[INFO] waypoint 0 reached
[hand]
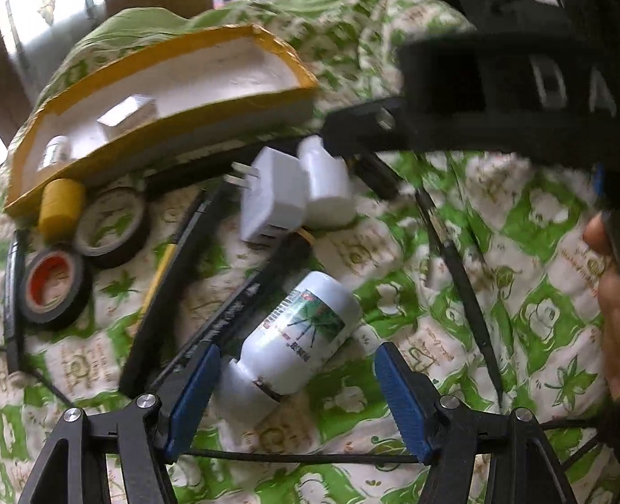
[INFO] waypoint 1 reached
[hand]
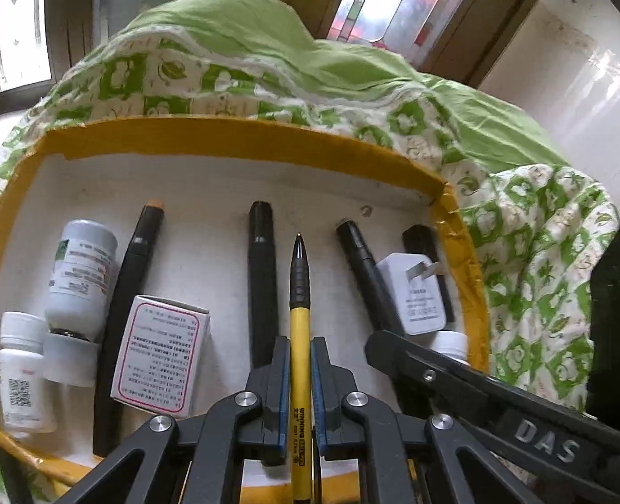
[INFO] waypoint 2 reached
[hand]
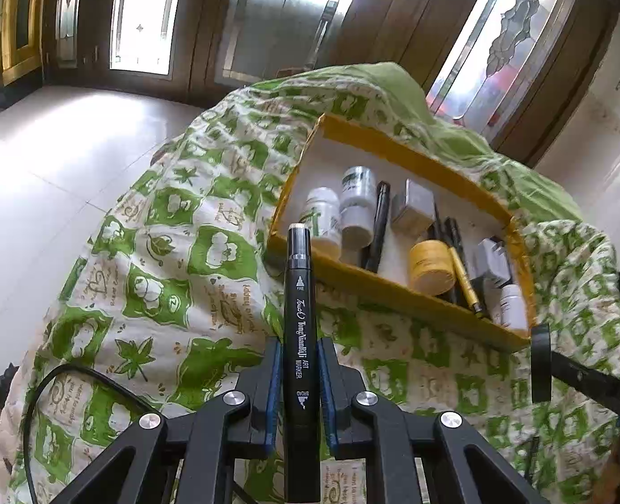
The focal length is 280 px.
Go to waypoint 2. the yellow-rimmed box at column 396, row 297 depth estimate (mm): 193
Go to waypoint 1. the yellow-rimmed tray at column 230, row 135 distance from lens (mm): 152
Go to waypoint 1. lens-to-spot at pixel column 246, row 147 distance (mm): 160
